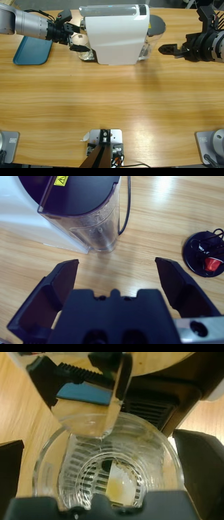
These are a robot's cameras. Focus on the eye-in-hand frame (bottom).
How far off is the point at [180, 438] from the point at [11, 366] (mm)?
About 228mm
Camera-wise, the point at [180, 438] or the point at [190, 362], which is closer?
The point at [190, 362]
What is the distance between the camera and the point at [157, 377] (mm)?
About 87mm
The point at [198, 473] is how far from the camera (mm)?
About 96mm
For this image, is the camera closer to the point at [221, 482] or not, when compared with the point at [11, 366]? True or false?
True
